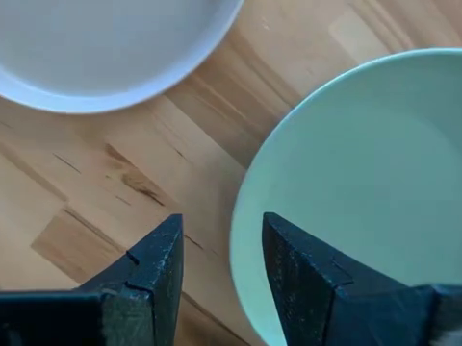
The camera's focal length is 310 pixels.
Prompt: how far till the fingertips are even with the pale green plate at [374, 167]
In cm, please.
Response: 8.3 centimeters.

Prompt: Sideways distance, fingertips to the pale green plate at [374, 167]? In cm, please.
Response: Right by 9.9 centimeters.

